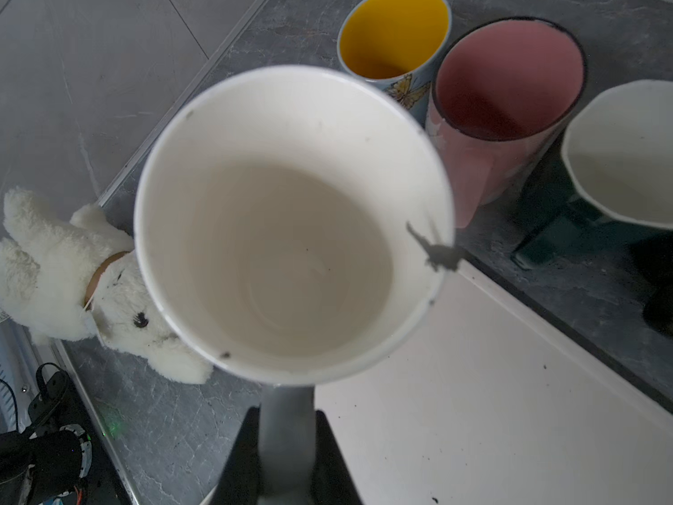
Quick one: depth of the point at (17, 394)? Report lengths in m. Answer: 0.352 m
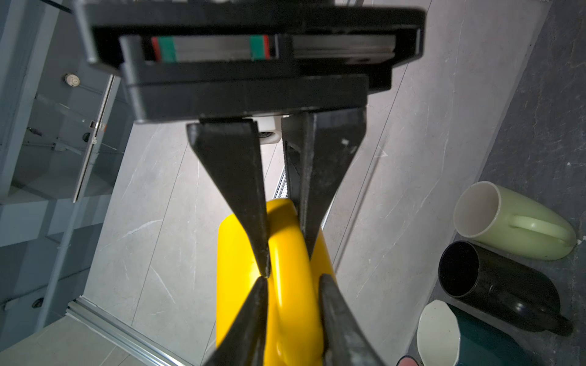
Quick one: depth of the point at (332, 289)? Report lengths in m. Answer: 0.085 m
